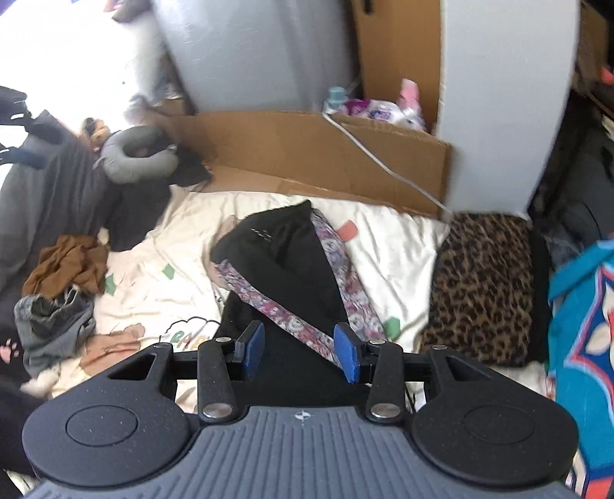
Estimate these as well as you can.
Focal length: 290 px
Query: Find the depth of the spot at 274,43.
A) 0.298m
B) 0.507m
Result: B)
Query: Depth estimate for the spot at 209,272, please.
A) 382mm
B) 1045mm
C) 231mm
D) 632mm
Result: D)
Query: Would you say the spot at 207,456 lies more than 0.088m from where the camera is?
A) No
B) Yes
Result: A)
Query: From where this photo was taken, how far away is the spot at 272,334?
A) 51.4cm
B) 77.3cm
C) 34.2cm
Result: A)
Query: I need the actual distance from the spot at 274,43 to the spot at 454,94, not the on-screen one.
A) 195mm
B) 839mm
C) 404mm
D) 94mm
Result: C)
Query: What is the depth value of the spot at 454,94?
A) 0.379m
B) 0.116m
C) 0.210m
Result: A)
